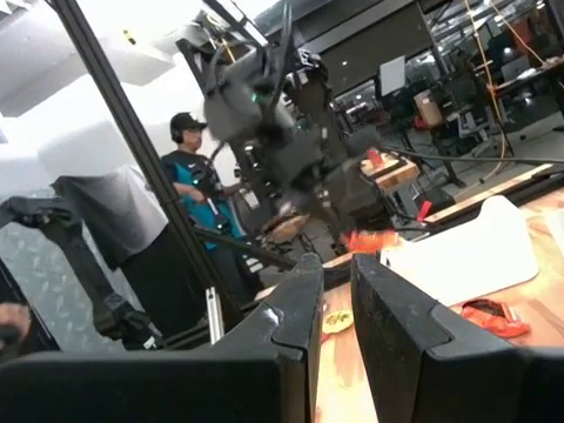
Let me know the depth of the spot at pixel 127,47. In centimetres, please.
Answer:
311.8 centimetres
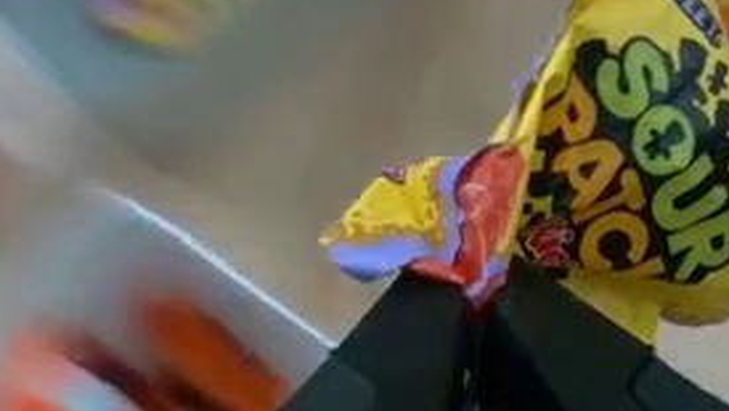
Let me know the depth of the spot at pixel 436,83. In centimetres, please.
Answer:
34.4 centimetres
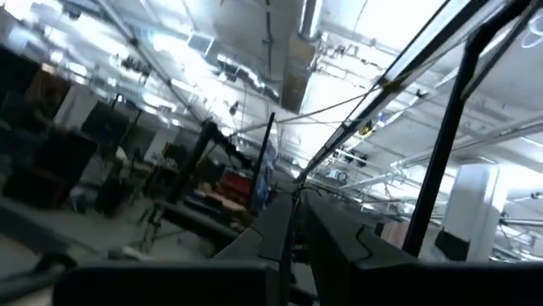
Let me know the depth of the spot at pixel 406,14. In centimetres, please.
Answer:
233.1 centimetres
